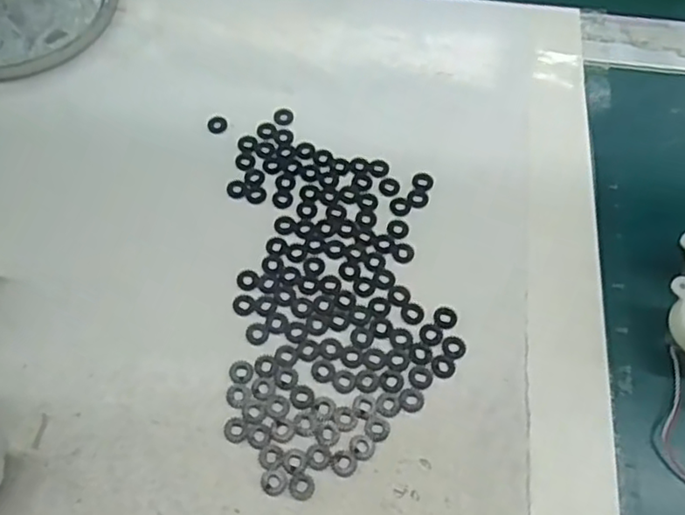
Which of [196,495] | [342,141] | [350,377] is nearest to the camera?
[196,495]

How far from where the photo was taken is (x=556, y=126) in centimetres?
34.2

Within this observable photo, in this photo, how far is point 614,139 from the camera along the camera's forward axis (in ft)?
1.122

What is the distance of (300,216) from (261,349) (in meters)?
0.072

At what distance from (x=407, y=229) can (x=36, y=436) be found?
195mm

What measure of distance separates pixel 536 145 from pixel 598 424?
0.475 ft

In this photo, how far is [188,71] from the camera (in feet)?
1.149

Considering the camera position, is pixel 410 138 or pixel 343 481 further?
pixel 410 138

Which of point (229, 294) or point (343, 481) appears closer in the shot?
point (343, 481)

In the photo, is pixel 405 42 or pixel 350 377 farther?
pixel 405 42

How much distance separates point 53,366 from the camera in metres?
0.270

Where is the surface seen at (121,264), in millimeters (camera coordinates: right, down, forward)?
(-111, 3, 301)

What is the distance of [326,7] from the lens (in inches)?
14.79

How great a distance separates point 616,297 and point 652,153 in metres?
0.089

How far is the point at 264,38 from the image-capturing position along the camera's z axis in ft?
1.196

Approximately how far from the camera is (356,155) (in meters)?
0.330

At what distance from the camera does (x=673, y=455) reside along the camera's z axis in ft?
0.886

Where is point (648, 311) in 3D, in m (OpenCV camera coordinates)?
(0.139, 0.025, 0.297)

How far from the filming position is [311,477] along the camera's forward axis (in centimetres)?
25.5

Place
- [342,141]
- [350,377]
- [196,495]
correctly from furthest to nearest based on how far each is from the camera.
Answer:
[342,141], [350,377], [196,495]

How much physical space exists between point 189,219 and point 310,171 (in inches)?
2.67

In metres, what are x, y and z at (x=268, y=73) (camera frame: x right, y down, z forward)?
(-0.043, -0.105, 0.353)

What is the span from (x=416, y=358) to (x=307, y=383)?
50 millimetres
